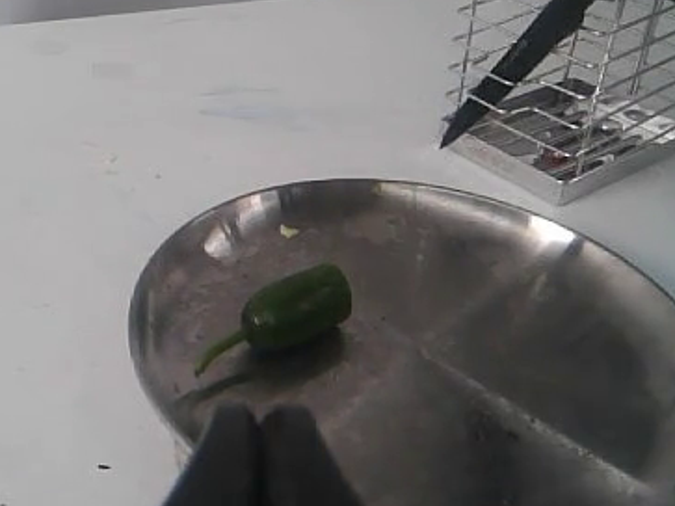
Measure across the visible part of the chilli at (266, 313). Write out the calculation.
Real size ≈ 2.7 cm
Edge pixels: (259, 290), (279, 350)
Apparent size = √((279 − 259)² + (350 − 290)²) = 63 px
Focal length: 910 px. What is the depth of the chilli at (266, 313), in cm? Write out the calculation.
Distance = focal length × real size ÷ apparent size = 910 × 2.7 ÷ 63 = 39.0 cm
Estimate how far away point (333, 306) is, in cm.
40.0
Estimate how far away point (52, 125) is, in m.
0.59
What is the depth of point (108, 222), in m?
0.48
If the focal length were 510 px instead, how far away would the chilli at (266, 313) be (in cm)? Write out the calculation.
Distance = focal length × real size ÷ apparent size = 510 × 2.7 ÷ 63 = 21.9 cm
